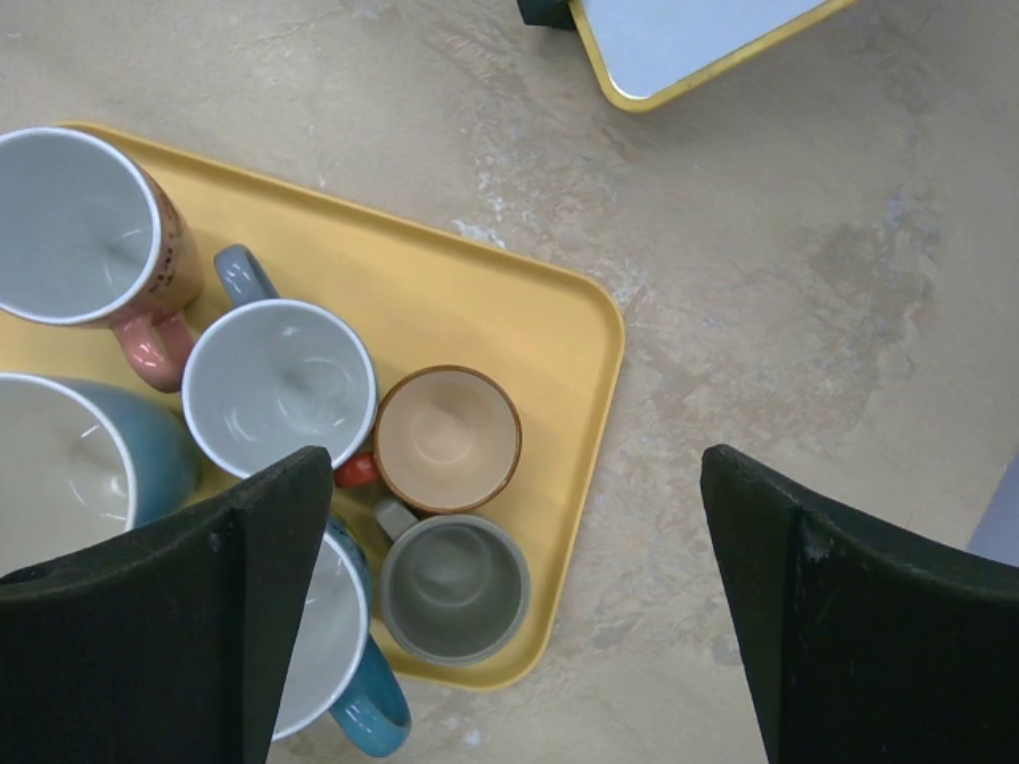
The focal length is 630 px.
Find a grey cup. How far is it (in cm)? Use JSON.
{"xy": [454, 597], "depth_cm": 31.7}
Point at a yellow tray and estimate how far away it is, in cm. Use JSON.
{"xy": [430, 295], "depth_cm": 32.5}
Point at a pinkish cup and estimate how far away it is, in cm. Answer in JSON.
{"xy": [97, 247], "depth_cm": 27.7}
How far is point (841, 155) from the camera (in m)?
0.369
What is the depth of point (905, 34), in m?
0.377
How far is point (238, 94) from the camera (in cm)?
31.2
